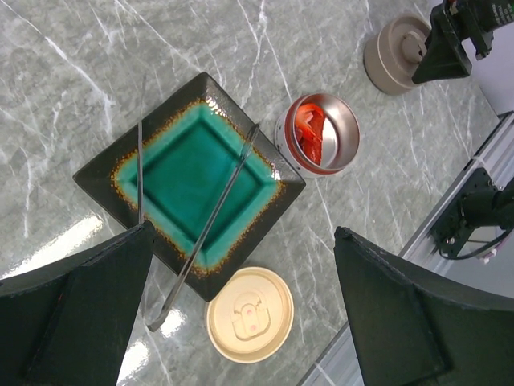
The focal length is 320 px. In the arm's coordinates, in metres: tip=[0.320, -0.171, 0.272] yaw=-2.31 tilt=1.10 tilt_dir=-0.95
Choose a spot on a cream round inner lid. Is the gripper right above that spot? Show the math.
Cream round inner lid: pixel (250, 314)
Where the gripper would land: (175, 243)
Offset right in the picture ≈ 0.104 m
Offset up in the picture ≈ -0.088 m
Picture right, in the arm's axes = (cos(yaw), sin(yaw)) = (cos(-2.31), sin(-2.31)) = (-0.674, -0.739)
Picture up, in the arm's axes = (-sin(yaw), cos(yaw)) = (0.739, -0.674)
Move = offset right · picture right + offset up · picture up = 0.104 · (-0.674, -0.739) + (-0.088) · (0.739, -0.674) = (-0.135, -0.018) m
Goal = tip + move = (0.320, -0.171) + (-0.135, -0.018) = (0.185, -0.189) m
Distance to move = √((-0.135)² + (-0.018)²) = 0.136 m
Lined up (within 0.02 m)? 0.136 ≥ 0.02, so no
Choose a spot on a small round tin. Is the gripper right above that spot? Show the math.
Small round tin: pixel (341, 136)
Where the gripper would land: (175, 243)
Offset right in the picture ≈ 0.236 m
Offset up in the picture ≈ 0.165 m
Picture right, in the arm's axes = (cos(yaw), sin(yaw)) = (cos(-2.31), sin(-2.31)) = (-0.674, -0.739)
Picture up, in the arm's axes = (-sin(yaw), cos(yaw)) = (0.739, -0.674)
Move = offset right · picture right + offset up · picture up = 0.236 · (-0.674, -0.739) + 0.165 · (0.739, -0.674) = (-0.037, -0.286) m
Goal = tip + move = (0.320, -0.171) + (-0.037, -0.286) = (0.283, -0.457) m
Distance to move = √((-0.037)² + (-0.286)²) = 0.288 m
Lined up (within 0.02 m)? 0.288 ≥ 0.02, so no
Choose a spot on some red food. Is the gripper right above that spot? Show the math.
Red food: pixel (309, 118)
Where the gripper would land: (175, 243)
Offset right in the picture ≈ 0.172 m
Offset up in the picture ≈ 0.177 m
Picture right, in the arm's axes = (cos(yaw), sin(yaw)) = (cos(-2.31), sin(-2.31)) = (-0.674, -0.739)
Picture up, in the arm's axes = (-sin(yaw), cos(yaw)) = (0.739, -0.674)
Move = offset right · picture right + offset up · picture up = 0.172 · (-0.674, -0.739) + 0.177 · (0.739, -0.674) = (0.015, -0.246) m
Goal = tip + move = (0.320, -0.171) + (0.015, -0.246) = (0.335, -0.417) m
Distance to move = √(0.015² + (-0.246)²) = 0.246 m
Lined up (within 0.02 m)? 0.246 ≥ 0.02, so no
